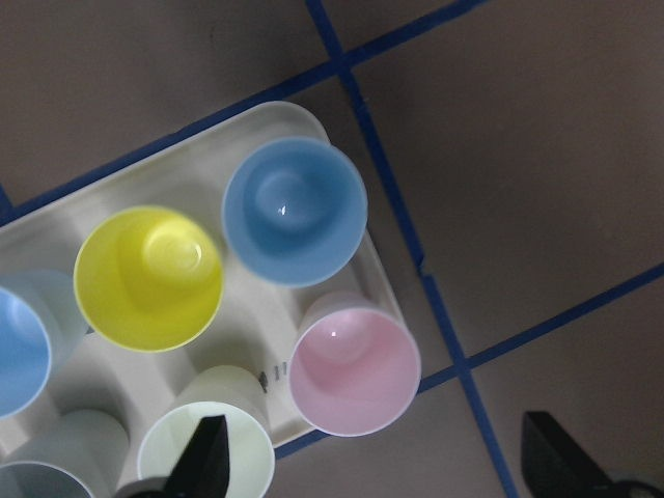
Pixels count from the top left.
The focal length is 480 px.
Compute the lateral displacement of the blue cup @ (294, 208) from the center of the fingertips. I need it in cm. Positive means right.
-4.2

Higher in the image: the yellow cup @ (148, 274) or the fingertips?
the yellow cup @ (148, 274)

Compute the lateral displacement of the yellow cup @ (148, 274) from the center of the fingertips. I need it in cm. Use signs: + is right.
-14.0

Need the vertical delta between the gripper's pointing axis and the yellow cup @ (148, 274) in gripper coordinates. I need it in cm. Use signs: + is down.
-2.3

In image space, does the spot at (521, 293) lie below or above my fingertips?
above

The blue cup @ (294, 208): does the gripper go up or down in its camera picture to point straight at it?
up

